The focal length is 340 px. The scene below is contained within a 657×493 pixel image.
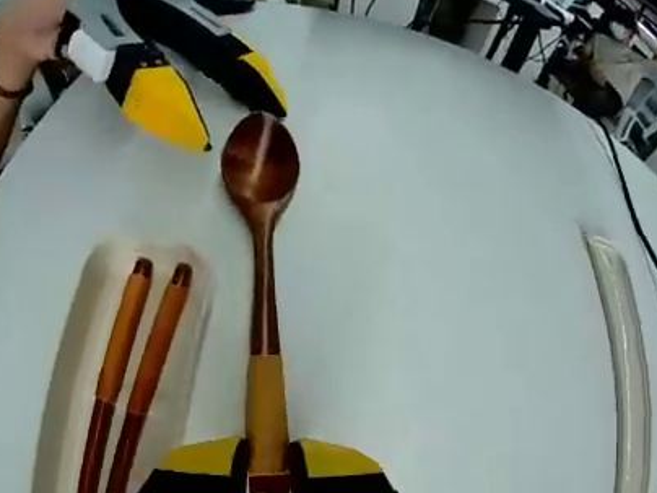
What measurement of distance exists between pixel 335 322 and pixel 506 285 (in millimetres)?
104

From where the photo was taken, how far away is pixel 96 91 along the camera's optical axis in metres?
0.197

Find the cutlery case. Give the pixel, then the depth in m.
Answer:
(73, 401), 0.098 m

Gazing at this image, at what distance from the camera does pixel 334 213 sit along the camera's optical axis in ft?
0.562

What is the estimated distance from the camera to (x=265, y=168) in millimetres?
164

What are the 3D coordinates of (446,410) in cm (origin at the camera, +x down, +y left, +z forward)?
(6.9, -5.4, 13.1)

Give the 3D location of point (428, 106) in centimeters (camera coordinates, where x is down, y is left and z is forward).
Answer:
(-11.1, -8.2, 24.8)

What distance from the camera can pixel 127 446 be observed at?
0.093m

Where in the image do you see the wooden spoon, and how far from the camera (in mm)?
(264, 322), 128 mm

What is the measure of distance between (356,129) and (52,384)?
8.38 inches

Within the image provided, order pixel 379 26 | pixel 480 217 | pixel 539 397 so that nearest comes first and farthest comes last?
pixel 539 397
pixel 480 217
pixel 379 26

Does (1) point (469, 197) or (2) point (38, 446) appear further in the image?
(1) point (469, 197)

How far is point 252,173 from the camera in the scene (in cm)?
16.1

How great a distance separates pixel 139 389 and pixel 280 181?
0.371ft

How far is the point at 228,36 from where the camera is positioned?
0.181m

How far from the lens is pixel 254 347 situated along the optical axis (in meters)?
0.124

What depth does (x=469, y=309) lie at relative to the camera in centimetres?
16.0

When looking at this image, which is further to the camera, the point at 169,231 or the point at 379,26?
the point at 379,26

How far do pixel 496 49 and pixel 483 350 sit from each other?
1.684 metres
